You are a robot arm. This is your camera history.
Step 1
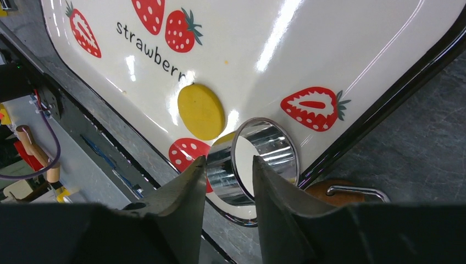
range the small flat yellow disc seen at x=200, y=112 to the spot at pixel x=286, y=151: 0.083 m
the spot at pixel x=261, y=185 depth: 0.109 m
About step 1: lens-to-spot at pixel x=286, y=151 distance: 0.178 m
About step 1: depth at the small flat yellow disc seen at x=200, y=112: 0.213 m
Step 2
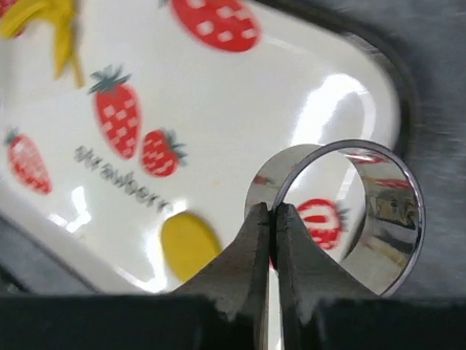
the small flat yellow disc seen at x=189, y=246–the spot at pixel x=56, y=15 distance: 0.184 m
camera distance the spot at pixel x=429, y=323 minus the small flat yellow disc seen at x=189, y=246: -0.286 m
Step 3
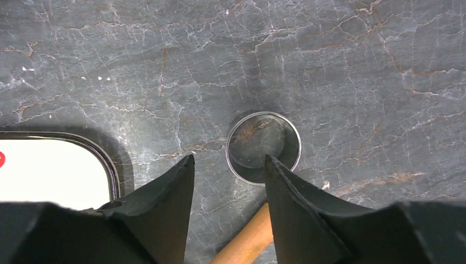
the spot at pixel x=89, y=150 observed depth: 0.199 m
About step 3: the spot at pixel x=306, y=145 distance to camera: 0.226 m
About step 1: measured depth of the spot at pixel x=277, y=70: 0.160 m
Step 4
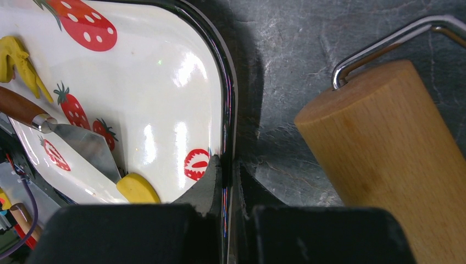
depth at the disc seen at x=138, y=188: 0.213 m
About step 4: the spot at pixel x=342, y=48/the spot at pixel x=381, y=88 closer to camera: the spot at pixel x=381, y=88
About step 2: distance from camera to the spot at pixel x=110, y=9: 0.305 m
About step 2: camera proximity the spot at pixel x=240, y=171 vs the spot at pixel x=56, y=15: the spot at pixel x=240, y=171
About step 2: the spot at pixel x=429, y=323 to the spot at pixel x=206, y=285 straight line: 0.055 m
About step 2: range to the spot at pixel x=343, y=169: 0.238 m
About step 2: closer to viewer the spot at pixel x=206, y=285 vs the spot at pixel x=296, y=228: the spot at pixel x=206, y=285
